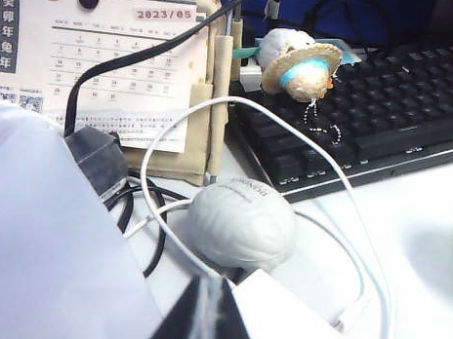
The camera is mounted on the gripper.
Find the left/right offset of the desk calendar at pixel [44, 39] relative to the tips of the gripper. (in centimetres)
left: 15.3 cm

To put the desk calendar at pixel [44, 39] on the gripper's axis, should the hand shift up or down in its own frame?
down

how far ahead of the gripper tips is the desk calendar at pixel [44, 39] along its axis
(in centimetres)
25.6 cm

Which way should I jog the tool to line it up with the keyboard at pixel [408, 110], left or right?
right

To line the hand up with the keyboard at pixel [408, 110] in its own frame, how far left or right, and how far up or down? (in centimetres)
right: 14.8 cm, then down: 12.1 cm

